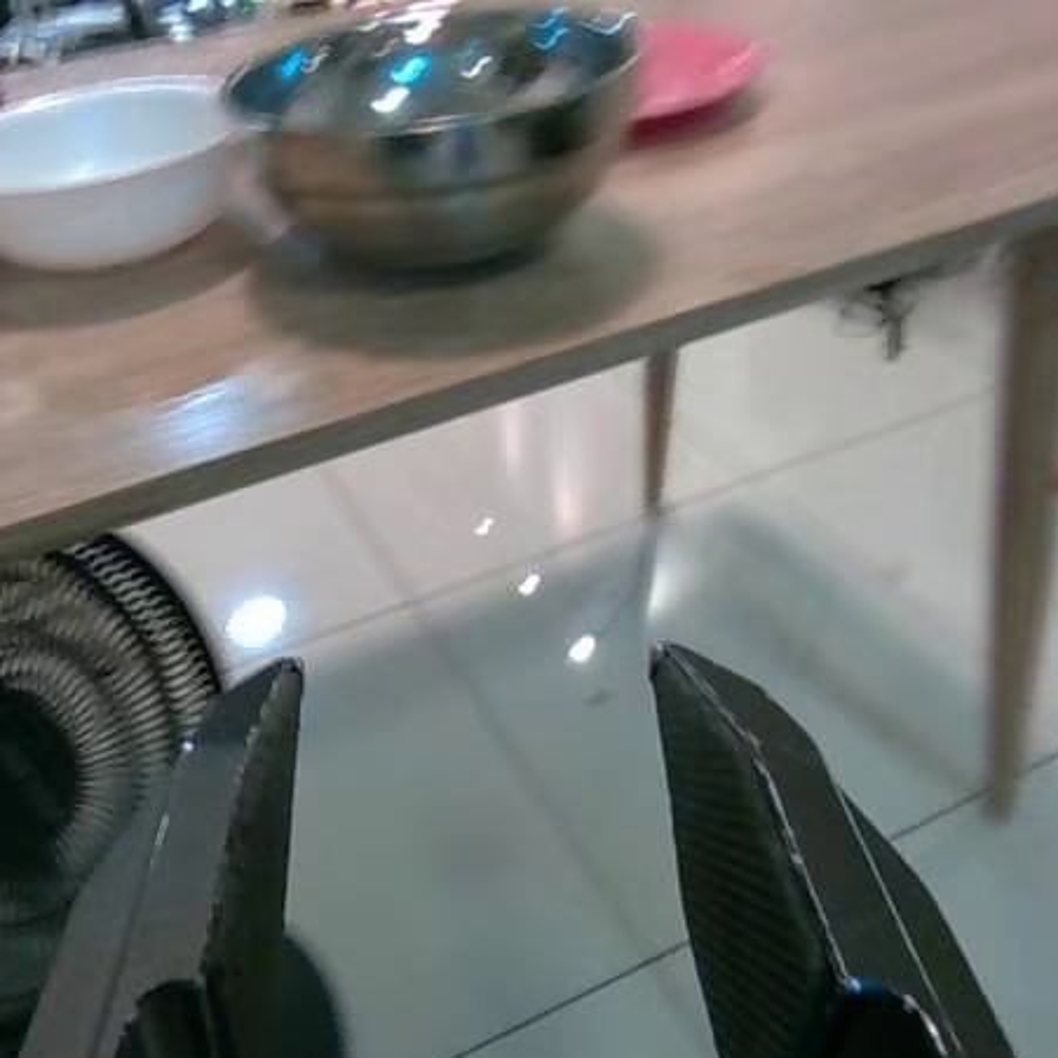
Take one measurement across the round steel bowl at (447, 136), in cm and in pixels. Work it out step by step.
Real size ≈ 13.9 cm
Edge pixels: (259, 136), (618, 136)
Size in the image = 618 - 259 = 359 px
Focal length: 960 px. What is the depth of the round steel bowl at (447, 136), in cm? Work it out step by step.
Depth = focal length * real size / size in the image = 960 * 13.9 / 359 = 37.2 cm
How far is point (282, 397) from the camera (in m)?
0.332
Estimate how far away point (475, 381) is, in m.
0.330
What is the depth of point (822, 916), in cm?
6.7
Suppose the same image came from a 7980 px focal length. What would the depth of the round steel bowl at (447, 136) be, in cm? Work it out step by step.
Depth = focal length * real size / size in the image = 7980 * 13.9 / 359 = 309.0 cm
